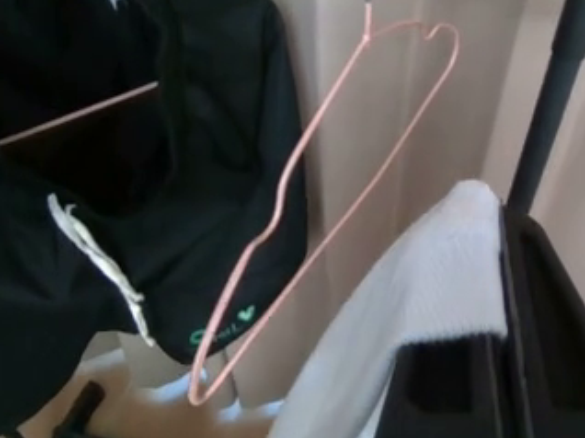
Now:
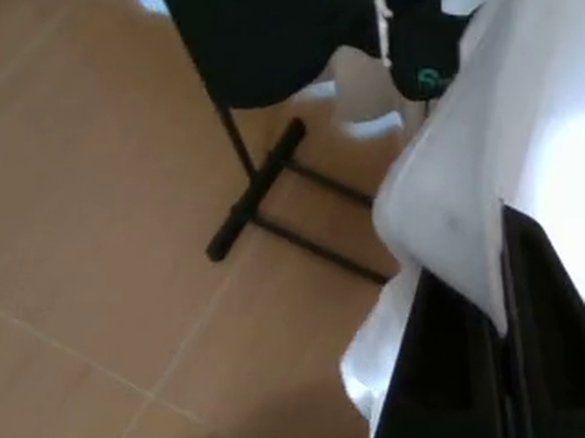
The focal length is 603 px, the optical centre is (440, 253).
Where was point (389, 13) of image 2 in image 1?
[139, 297]
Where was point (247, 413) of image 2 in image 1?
out of view
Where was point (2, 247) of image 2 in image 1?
out of view
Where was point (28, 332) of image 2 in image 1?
out of view
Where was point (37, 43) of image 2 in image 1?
out of view
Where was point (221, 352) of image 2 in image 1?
out of view
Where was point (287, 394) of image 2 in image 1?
out of view
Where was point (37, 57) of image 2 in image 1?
out of view
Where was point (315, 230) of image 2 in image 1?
out of view
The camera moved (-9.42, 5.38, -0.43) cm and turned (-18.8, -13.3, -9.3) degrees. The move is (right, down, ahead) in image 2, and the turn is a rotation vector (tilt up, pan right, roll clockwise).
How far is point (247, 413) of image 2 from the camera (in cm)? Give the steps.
Same point in image 1: out of view, so can't triangulate
Depth by eye ≈ 125.7 cm
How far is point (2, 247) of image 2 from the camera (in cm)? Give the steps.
Same point in image 1: out of view, so can't triangulate
Depth by eye ≈ 136.9 cm
